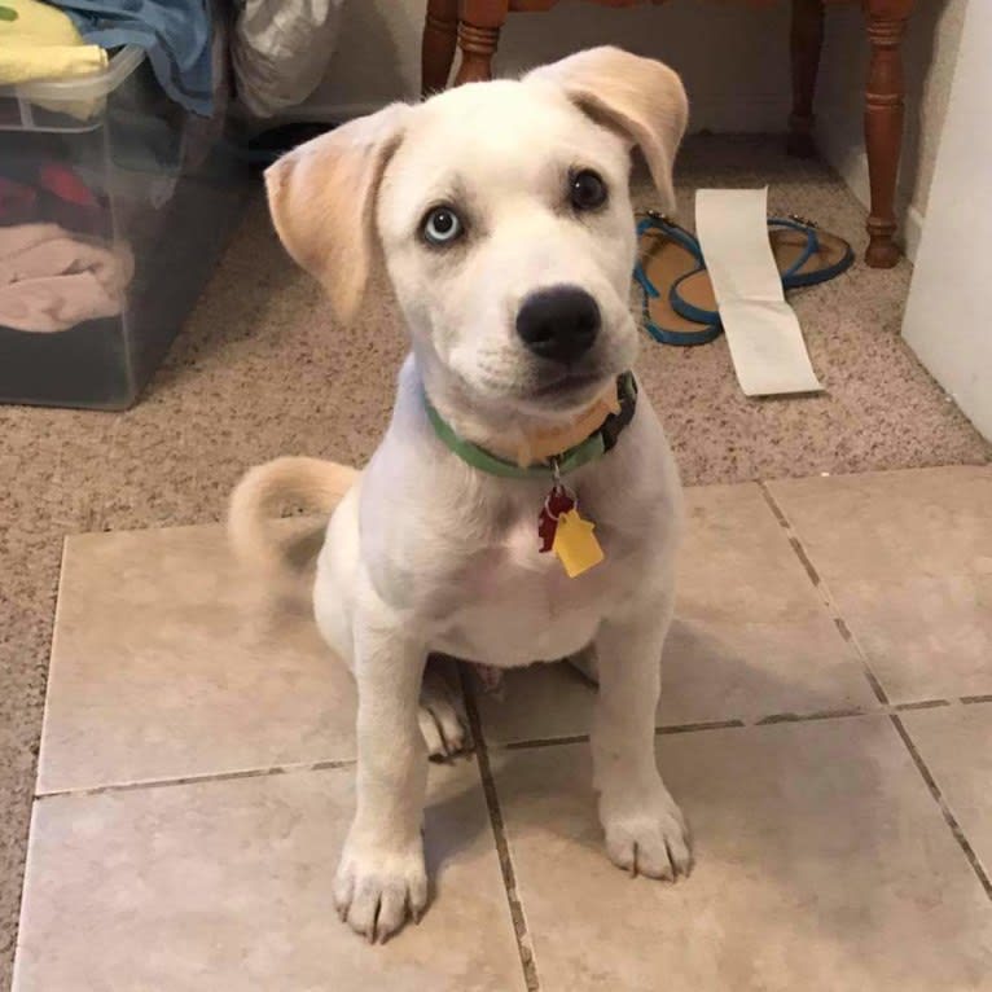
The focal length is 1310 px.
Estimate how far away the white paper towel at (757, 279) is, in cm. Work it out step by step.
Endpoints: (724, 188), (782, 396)
Real size: about 33.7 cm
Size in the image = sqrt((782 - 724)^2 + (396 - 188)^2) = 216 px
Depth = focal length * real size / size in the image = 1310 * 33.7 / 216 = 204.4 cm
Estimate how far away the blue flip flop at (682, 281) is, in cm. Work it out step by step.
Endpoints: (652, 211), (688, 347)
Real size: about 23.1 cm
Size in the image = sqrt((688 - 652)^2 + (347 - 211)^2) = 141 px
Depth = focal length * real size / size in the image = 1310 * 23.1 / 141 = 214.6 cm
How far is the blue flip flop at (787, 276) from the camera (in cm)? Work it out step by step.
Endpoints: (646, 220), (853, 262)
Real size: about 35.2 cm
Size in the image = sqrt((853 - 646)^2 + (262 - 220)^2) = 211 px
Depth = focal length * real size / size in the image = 1310 * 35.2 / 211 = 218.5 cm
